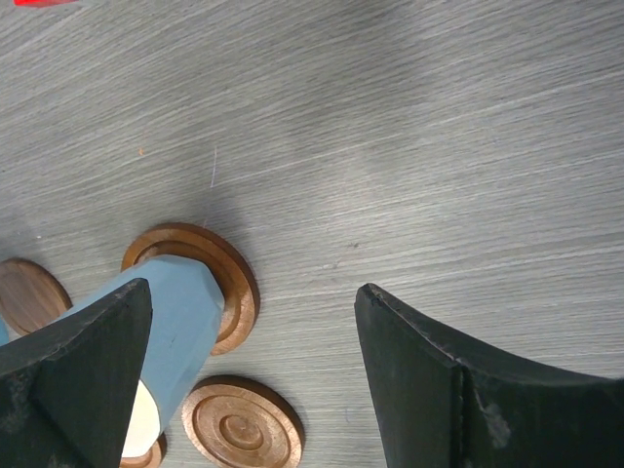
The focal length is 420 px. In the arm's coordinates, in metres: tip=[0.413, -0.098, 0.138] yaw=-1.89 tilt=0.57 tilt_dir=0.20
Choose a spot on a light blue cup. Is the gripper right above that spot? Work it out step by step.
Light blue cup: pixel (187, 296)
Spot straight below the gripper: (317, 195)
Error right in the picture: about -0.066 m
Error up in the picture: about -0.055 m
Picture right, in the arm's axes = (cos(yaw), sin(yaw)) = (cos(-1.89), sin(-1.89)) = (-0.314, -0.949)
Picture up, in the arm's axes = (-sin(yaw), cos(yaw)) = (0.949, -0.314)
Move = error right * picture right + error up * picture up = -0.066 * (-0.314, -0.949) + (-0.055) * (0.949, -0.314) = (-0.031, 0.080) m
Goal = tip + move = (0.413, -0.098) + (-0.031, 0.080) = (0.382, -0.018) m
Distance to move = sqrt((-0.031)^2 + 0.080^2) = 0.086 m
Lined up (within 0.02 m)? 0.086 >= 0.02, so no
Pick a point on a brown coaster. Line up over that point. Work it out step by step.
Brown coaster: pixel (241, 421)
Spot straight below the gripper: (317, 195)
Error right in the picture: about -0.056 m
Error up in the picture: about -0.207 m
Picture right, in the arm's axes = (cos(yaw), sin(yaw)) = (cos(-1.89), sin(-1.89)) = (-0.314, -0.949)
Picture up, in the arm's axes = (-sin(yaw), cos(yaw)) = (0.949, -0.314)
Move = error right * picture right + error up * picture up = -0.056 * (-0.314, -0.949) + (-0.207) * (0.949, -0.314) = (-0.179, 0.118) m
Goal = tip + move = (0.413, -0.098) + (-0.179, 0.118) = (0.234, 0.020) m
Distance to move = sqrt((-0.179)^2 + 0.118^2) = 0.214 m
Lined up before the move (within 0.02 m)? 0.214 >= 0.02, so no
